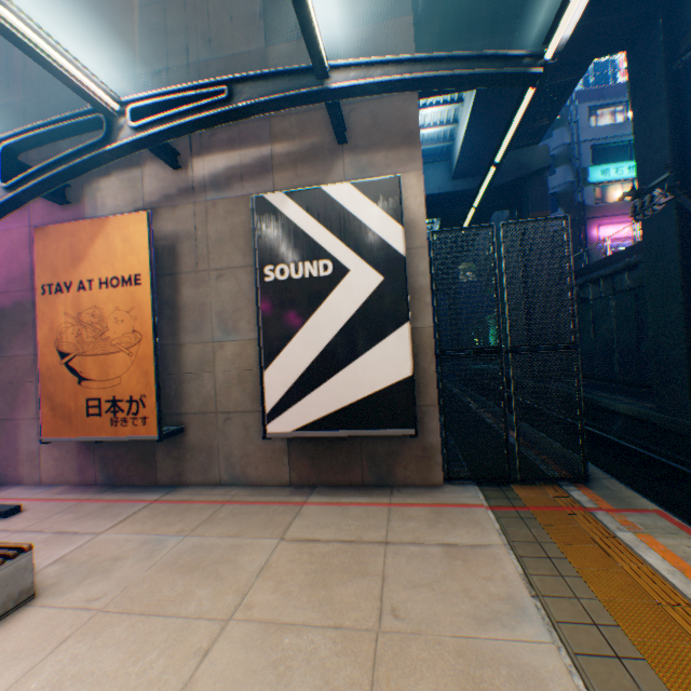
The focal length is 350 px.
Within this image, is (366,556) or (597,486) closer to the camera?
(366,556)

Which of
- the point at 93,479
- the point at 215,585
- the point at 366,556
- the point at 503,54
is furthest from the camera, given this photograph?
the point at 93,479

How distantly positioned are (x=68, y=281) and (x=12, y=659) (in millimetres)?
6133

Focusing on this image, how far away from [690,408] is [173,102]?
49.4 ft

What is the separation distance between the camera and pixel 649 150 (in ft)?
36.6

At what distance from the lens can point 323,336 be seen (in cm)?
602

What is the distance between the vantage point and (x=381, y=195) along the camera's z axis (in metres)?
5.88

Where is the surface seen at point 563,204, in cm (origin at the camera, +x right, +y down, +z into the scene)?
(1706, -1105, 2709)

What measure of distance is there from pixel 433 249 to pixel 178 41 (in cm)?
720

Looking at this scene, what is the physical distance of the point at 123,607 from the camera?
147 inches

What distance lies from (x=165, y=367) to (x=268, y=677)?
612cm

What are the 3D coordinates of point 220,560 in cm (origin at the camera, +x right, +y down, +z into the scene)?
(-162, 280, 448)

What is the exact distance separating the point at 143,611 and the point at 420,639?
9.41 ft

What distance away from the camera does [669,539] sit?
14.5 ft

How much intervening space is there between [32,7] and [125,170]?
4825 mm

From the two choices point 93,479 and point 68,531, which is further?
point 93,479

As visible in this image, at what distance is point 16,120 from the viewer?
8219 millimetres

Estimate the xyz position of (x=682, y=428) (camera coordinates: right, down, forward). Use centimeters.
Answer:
(1022, 250, 1046)

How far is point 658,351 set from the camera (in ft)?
37.2

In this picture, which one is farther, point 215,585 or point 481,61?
point 481,61

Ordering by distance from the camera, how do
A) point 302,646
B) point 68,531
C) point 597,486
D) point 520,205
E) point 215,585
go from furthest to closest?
point 520,205 > point 597,486 > point 68,531 > point 215,585 > point 302,646

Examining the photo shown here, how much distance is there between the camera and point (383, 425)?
5.82 metres

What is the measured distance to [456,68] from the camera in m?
5.06
